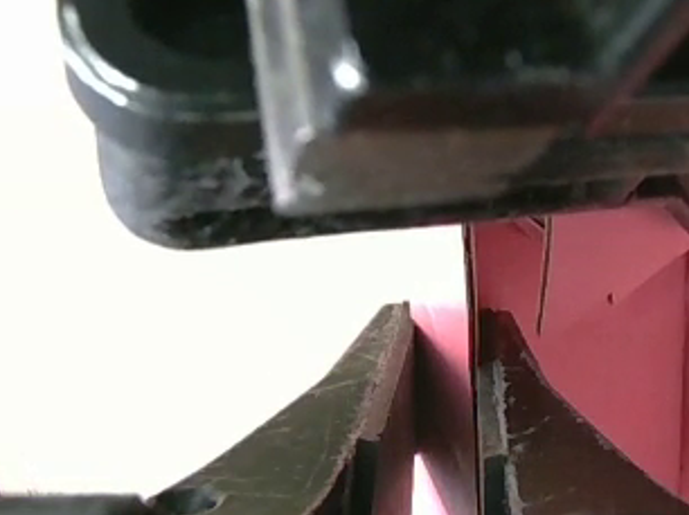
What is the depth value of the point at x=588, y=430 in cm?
Seen from the camera, the point at x=588, y=430 lies at a depth of 9.0cm.
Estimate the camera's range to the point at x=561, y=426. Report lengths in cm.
The distance from the camera to the point at x=561, y=426 is 9.1cm.
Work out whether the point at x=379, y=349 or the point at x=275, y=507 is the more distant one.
Of the point at x=379, y=349 and the point at x=275, y=507, the more distant from the viewpoint is the point at x=379, y=349.
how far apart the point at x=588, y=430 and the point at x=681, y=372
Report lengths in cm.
The distance separating the point at x=588, y=430 and the point at x=681, y=372 is roughly 11.3cm.
